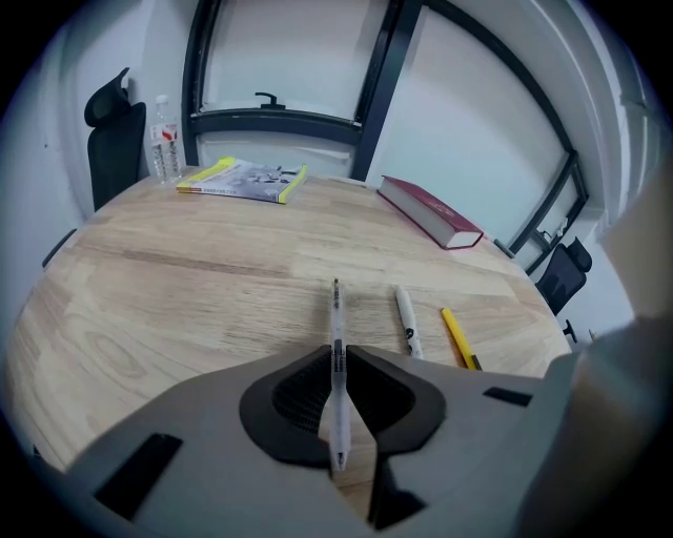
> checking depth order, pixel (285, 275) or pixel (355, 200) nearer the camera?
pixel (285, 275)
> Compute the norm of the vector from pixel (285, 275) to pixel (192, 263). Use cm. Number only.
11.0
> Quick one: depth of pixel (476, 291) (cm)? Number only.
21.9
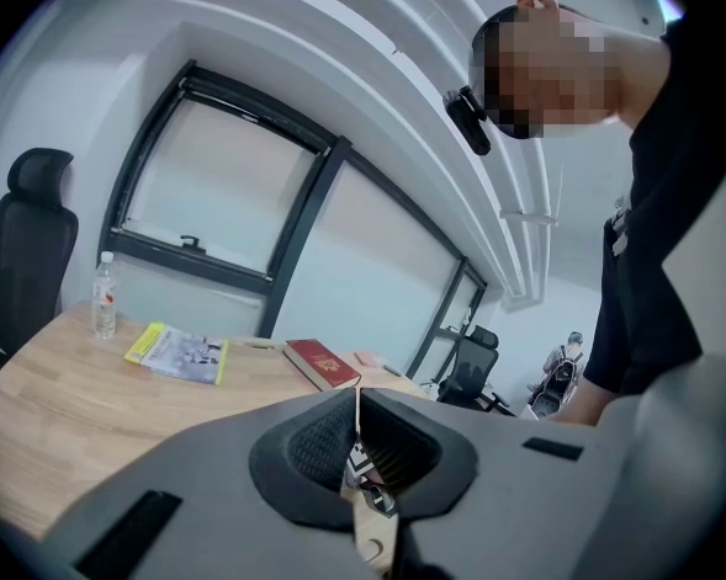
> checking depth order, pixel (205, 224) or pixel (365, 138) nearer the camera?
pixel (205, 224)
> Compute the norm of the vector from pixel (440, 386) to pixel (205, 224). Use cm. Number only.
225.9
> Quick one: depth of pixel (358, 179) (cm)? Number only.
108.2
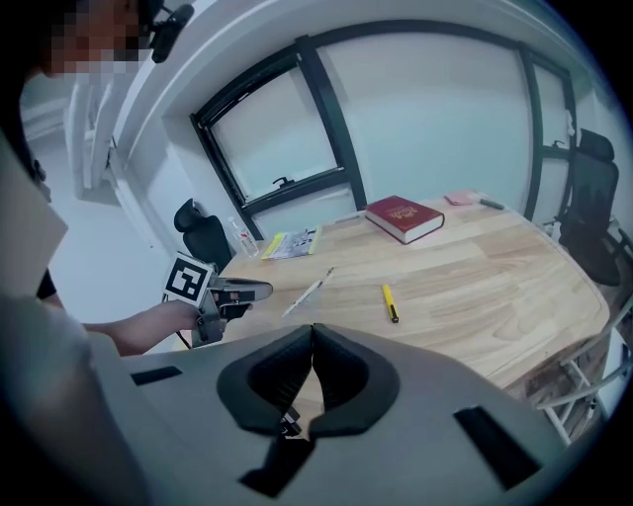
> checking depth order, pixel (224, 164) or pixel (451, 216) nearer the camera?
pixel (451, 216)
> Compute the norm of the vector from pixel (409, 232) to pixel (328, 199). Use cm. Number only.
74.9
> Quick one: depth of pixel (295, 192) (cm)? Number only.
102.6
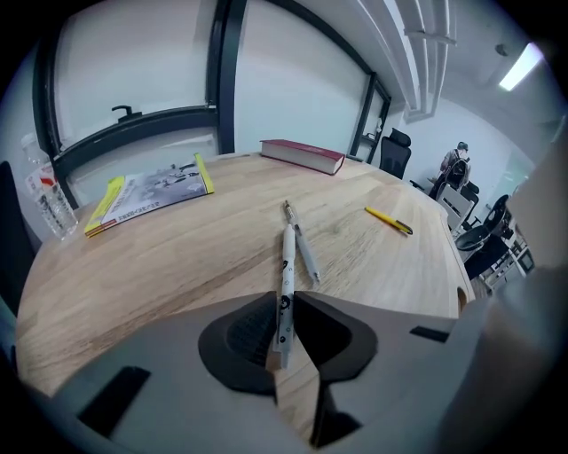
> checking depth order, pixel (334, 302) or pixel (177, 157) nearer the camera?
pixel (334, 302)
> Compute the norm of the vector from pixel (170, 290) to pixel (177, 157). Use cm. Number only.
79.0
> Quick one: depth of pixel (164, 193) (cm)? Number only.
18.7
